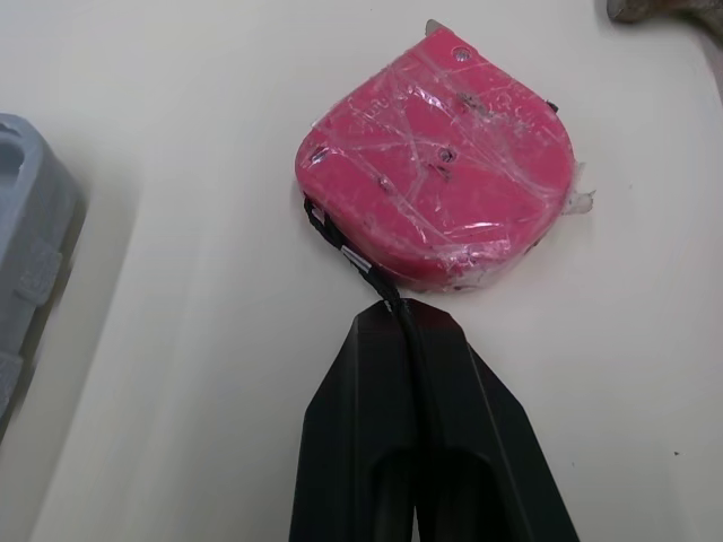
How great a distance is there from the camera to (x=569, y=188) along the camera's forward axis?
0.10 metres

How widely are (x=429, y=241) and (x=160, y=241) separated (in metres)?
0.07

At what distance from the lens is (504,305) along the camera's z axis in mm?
102

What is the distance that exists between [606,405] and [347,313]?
61 millimetres

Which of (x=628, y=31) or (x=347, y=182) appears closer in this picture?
(x=347, y=182)

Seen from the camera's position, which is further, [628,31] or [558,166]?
[628,31]

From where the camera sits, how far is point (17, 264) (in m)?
0.09

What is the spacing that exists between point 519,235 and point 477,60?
0.148 ft

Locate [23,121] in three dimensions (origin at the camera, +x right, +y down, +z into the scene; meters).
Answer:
(-0.081, -0.037, 0.103)

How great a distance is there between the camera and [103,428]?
9.7cm

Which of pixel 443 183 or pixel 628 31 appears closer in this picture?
pixel 443 183

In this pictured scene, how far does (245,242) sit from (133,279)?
29 mm

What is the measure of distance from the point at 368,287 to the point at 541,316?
4.1 centimetres

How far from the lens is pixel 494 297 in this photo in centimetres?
10.3

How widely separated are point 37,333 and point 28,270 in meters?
0.02

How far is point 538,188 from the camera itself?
0.09m

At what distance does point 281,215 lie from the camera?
11.4cm

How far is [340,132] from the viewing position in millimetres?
99

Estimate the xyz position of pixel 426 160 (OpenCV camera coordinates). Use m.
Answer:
(0.014, -0.025, 0.095)

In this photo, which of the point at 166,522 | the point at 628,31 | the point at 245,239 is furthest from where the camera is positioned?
the point at 628,31

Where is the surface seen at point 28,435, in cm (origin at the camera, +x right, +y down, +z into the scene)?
(-7.4, 3.5, 9.6)

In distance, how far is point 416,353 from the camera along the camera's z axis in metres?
0.07

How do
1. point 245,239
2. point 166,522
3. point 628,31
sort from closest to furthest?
1. point 166,522
2. point 245,239
3. point 628,31
